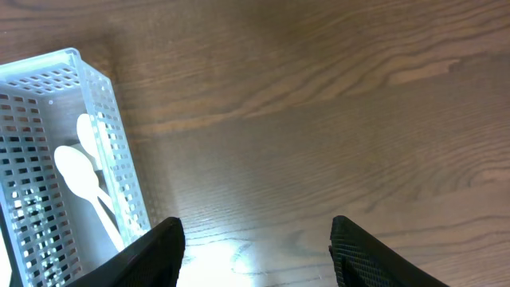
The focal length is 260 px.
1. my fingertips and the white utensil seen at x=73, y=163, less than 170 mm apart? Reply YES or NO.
NO
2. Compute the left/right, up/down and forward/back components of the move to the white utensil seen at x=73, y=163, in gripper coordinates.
249 mm to the left / 103 mm down / 236 mm forward
